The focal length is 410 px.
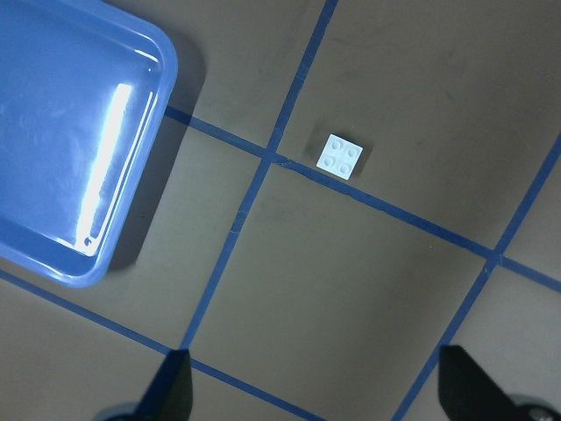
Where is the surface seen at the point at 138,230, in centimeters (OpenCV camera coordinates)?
(-14.8, 2.0, 42.0)

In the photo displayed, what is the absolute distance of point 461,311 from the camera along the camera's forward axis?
40.4 cm

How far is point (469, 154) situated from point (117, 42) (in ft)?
1.128

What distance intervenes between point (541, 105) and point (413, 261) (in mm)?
179

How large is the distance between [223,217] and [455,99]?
243 mm

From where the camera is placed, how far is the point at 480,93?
1.186ft

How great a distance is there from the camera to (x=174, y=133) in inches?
15.61

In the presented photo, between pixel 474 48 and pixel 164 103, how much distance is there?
27.6cm

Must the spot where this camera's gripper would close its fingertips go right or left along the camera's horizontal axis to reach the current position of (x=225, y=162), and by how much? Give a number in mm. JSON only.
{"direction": "left", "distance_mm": 67}

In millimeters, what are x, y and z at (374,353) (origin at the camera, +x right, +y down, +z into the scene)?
(96, 149, 423)

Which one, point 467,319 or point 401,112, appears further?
point 467,319

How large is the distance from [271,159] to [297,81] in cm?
7.6

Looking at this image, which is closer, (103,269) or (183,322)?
(103,269)

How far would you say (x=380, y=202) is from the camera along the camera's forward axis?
1.280 ft

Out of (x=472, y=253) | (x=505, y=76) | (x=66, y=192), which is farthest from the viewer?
(x=66, y=192)

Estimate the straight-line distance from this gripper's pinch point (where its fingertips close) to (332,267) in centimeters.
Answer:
25.1

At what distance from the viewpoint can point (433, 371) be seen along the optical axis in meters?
0.420

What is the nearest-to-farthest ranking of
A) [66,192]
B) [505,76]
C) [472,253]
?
1. [505,76]
2. [472,253]
3. [66,192]

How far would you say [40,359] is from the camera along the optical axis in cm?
46.6

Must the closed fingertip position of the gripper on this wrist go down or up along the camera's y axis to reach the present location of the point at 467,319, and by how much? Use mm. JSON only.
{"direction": "down", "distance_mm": 51}

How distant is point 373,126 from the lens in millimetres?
377

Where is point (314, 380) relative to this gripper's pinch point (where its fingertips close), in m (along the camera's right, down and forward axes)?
(0.022, 0.124, 0.276)

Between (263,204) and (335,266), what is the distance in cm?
9.4

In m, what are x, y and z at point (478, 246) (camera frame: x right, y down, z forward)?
(0.187, 0.034, 0.390)

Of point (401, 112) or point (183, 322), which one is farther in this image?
point (183, 322)

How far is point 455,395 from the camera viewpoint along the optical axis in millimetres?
131

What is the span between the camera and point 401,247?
397mm
